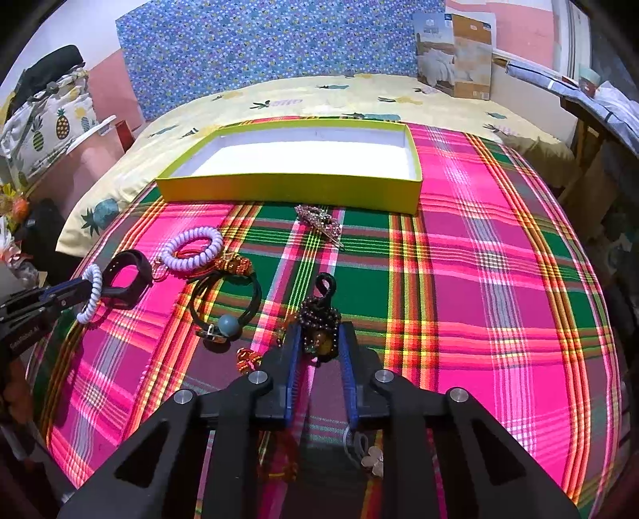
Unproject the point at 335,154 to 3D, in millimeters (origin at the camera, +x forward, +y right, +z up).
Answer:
(272, 21, 135)

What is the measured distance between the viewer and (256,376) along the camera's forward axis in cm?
7.8

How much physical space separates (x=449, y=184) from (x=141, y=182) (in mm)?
637

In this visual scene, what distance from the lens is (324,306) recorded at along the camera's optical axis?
0.128 m

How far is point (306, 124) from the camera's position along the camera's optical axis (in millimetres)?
290

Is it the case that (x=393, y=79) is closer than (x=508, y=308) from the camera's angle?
No

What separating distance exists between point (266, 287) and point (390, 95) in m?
1.040

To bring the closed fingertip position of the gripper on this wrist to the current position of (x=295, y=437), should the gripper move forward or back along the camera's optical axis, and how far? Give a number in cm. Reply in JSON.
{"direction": "back", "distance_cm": 2.9}

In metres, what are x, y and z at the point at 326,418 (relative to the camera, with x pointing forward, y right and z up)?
(0.106, 0.004, -0.075)

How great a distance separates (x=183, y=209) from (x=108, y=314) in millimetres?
135

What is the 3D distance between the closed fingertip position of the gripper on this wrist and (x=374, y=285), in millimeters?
50

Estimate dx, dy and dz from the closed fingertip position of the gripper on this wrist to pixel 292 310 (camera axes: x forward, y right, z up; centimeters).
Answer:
(1.9, -1.7, 1.1)

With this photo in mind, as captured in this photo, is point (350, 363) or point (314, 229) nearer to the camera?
point (350, 363)

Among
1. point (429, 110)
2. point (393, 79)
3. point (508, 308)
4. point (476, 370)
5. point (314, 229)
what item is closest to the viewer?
point (476, 370)

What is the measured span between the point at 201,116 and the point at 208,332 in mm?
1047

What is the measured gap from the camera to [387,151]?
272 mm

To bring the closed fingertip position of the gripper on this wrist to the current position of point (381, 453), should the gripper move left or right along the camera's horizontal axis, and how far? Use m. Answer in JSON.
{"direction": "right", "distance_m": 0.028}

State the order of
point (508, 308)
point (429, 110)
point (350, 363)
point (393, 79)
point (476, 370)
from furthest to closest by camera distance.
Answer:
point (393, 79) → point (429, 110) → point (508, 308) → point (476, 370) → point (350, 363)

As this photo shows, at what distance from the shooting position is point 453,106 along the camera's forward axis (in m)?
0.737

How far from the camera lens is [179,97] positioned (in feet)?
3.272

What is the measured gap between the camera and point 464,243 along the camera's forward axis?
0.556 feet

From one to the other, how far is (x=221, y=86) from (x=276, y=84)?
34.0cm

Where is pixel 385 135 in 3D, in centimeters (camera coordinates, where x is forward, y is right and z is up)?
(27.4, 8.7, 17.0)

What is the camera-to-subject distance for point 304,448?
96 mm

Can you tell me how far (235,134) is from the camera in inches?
12.49

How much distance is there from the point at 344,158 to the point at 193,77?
137.0cm
